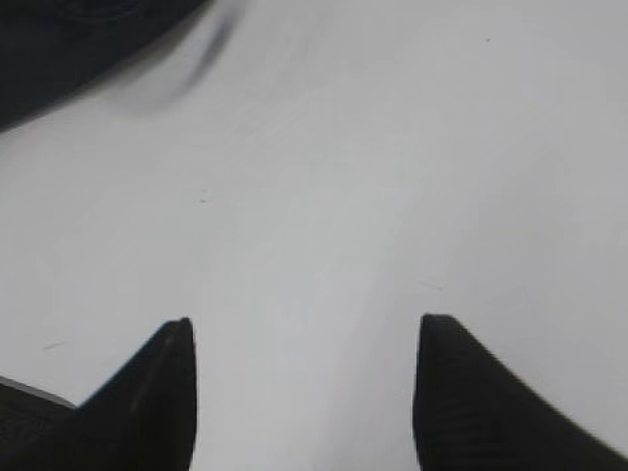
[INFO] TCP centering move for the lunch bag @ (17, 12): Left by 0.163 m and up by 0.028 m.
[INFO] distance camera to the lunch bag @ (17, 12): 0.387 m.
